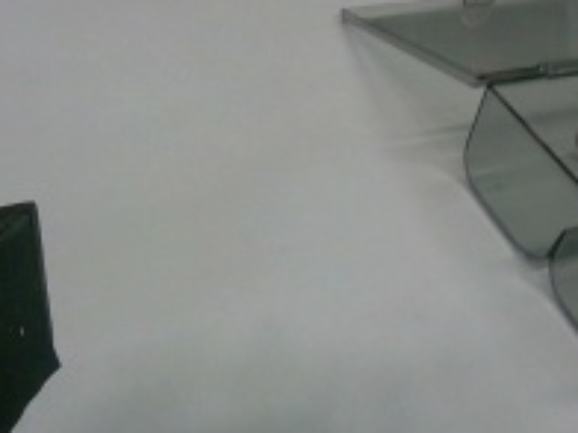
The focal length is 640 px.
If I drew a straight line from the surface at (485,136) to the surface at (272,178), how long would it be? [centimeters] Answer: 8.5 centimeters
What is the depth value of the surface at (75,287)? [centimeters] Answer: 21.4 centimeters
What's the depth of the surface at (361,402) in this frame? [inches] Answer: 7.7 inches
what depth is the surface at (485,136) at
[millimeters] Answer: 248 millimeters
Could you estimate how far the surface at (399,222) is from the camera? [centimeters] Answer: 24.9 centimeters
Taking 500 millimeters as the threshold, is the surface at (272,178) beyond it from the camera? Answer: no
